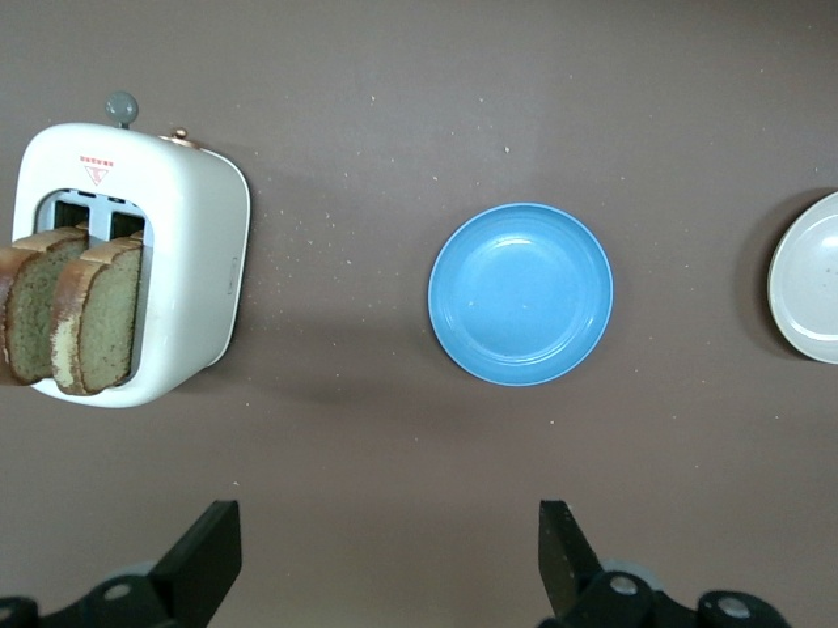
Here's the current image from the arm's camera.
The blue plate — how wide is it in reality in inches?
approx. 7.9 inches
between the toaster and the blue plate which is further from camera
the blue plate
